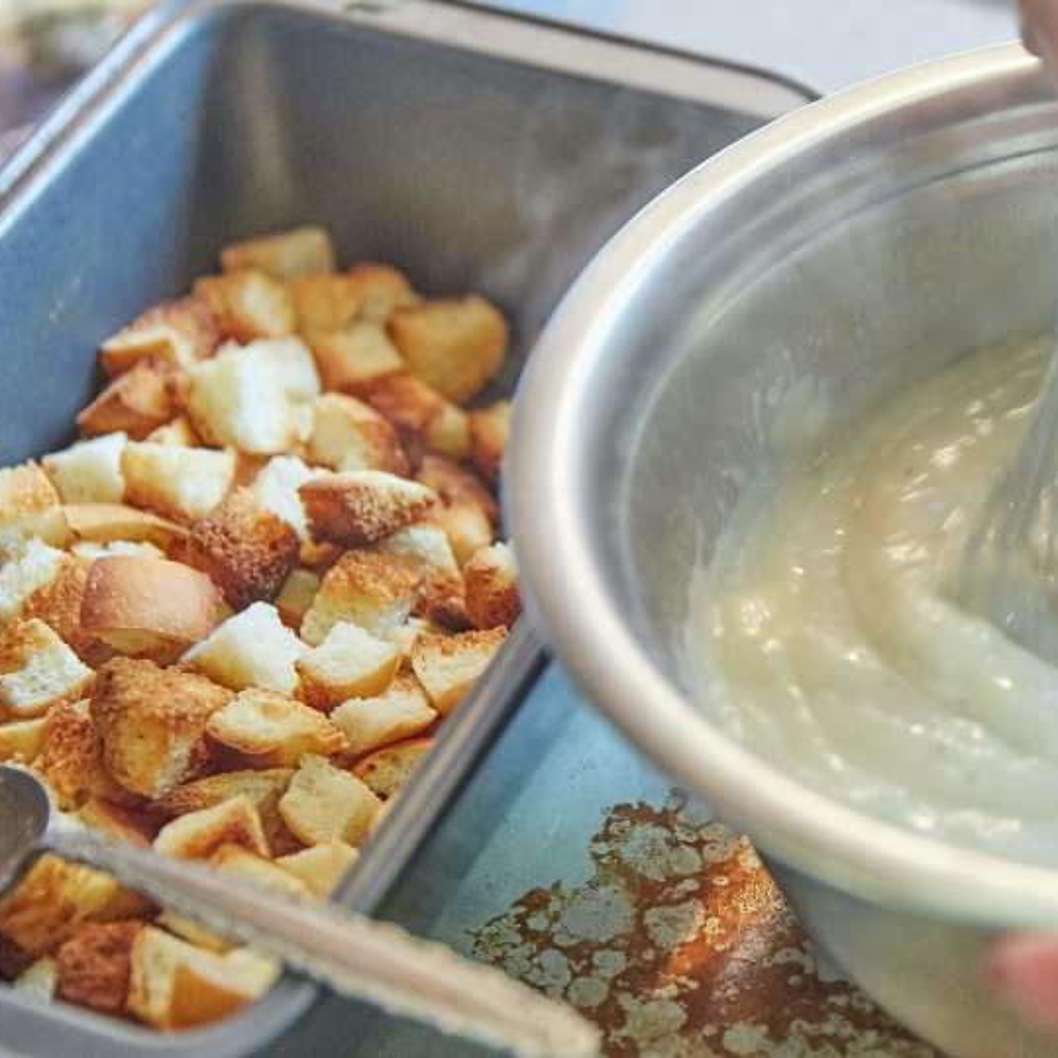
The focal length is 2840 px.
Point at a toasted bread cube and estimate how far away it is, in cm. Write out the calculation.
Location: (191, 980)
Endpoints: (128, 982), (277, 978)
Apparent size = √((277 − 128)² + (982 − 978)²) = 149 px
Physical size ≈ 2.5 cm
Depth = focal length × physical size / apparent size = 2840 × 2.5 / 149 = 47.7 cm
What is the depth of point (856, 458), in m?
0.523
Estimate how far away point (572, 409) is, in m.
0.456
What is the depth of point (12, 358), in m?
0.608
